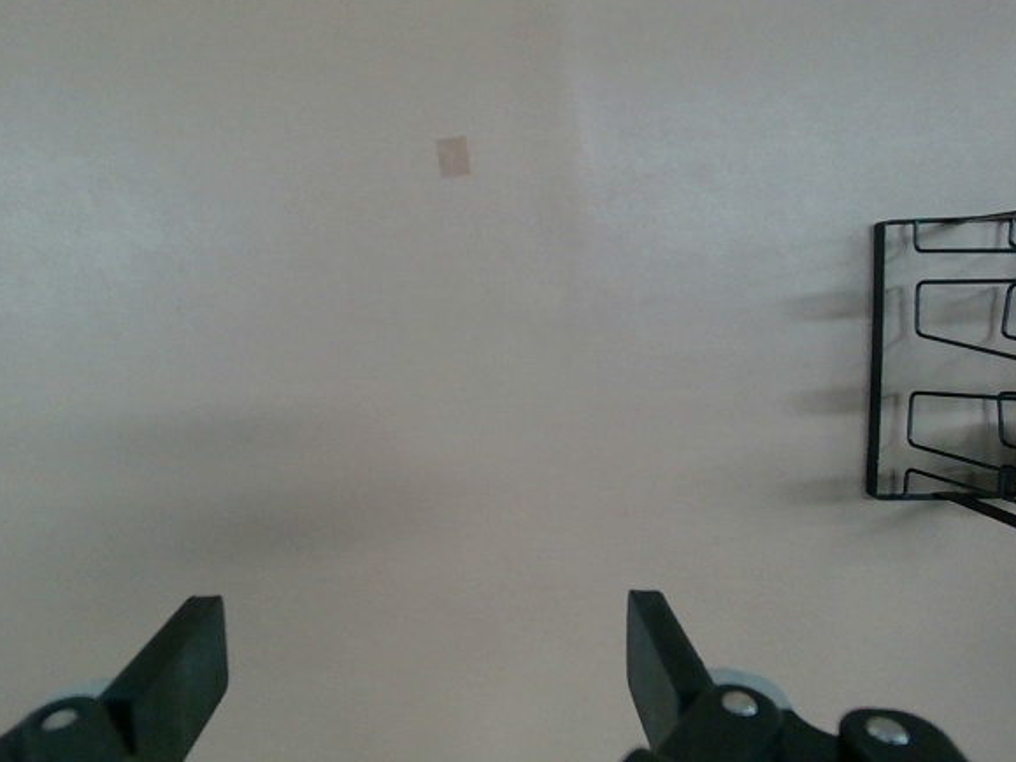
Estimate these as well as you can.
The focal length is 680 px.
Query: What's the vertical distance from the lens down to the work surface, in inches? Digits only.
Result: 21.5
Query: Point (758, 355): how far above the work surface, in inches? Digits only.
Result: 0.0
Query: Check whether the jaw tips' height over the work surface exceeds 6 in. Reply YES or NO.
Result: YES
